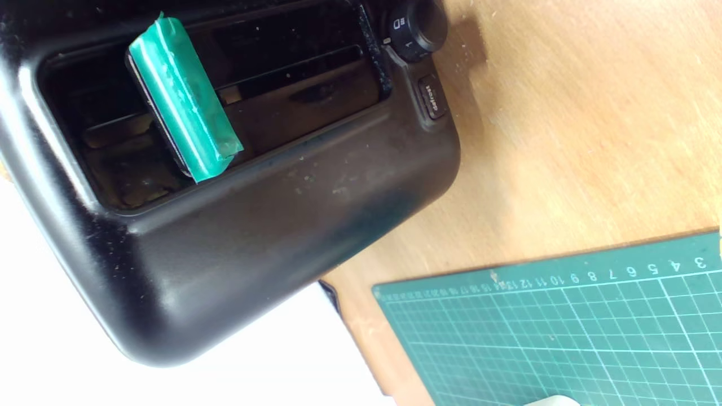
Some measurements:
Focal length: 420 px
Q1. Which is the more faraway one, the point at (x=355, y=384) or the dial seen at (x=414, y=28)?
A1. The point at (x=355, y=384)

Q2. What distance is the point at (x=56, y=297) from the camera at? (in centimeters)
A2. 54.9 cm

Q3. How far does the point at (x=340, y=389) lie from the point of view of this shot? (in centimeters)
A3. 62.8 cm

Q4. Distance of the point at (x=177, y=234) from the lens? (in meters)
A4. 0.190 m

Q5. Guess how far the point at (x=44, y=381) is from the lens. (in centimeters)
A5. 51.6 cm

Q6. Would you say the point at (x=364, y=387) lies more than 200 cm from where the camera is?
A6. No

